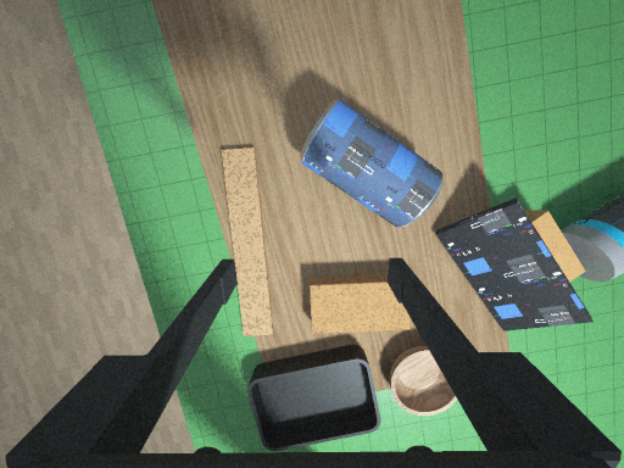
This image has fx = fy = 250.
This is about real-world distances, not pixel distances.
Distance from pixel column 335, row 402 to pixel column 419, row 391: 10.6 cm
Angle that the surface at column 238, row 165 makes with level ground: 0 degrees
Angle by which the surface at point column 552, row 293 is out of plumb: 52 degrees
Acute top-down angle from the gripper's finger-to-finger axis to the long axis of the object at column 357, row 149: 34 degrees
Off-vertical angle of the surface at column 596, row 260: 0 degrees
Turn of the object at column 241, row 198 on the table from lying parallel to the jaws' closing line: 86 degrees
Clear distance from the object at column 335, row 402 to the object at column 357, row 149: 15.2 cm
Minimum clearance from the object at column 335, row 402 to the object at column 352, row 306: 3.2 cm
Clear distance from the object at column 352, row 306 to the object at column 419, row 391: 3.1 cm
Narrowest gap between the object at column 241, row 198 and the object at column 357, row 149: 5.2 cm
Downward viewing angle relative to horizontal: 81 degrees
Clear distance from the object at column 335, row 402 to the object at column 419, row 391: 1.9 cm
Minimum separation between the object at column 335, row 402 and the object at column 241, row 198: 3.8 cm
